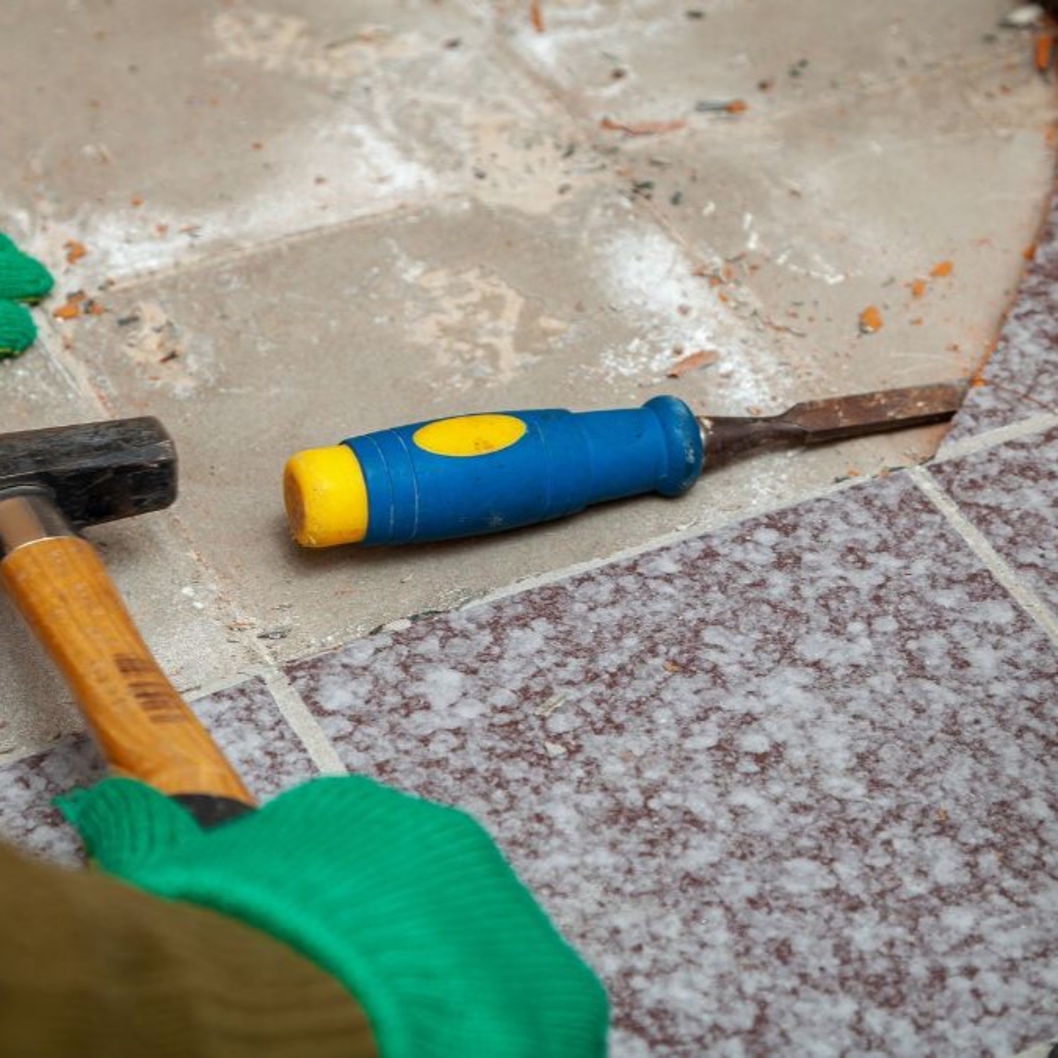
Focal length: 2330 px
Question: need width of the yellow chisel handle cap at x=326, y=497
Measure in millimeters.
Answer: 35 mm

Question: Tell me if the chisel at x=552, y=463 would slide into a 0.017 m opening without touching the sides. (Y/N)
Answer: N

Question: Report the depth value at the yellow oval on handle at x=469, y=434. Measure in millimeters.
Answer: 857 mm

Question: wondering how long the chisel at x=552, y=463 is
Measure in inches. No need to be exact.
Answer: 10 in

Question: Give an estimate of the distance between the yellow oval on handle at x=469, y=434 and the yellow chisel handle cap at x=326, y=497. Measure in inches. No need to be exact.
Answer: 2 in

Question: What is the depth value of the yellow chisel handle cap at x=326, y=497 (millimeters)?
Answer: 837 mm

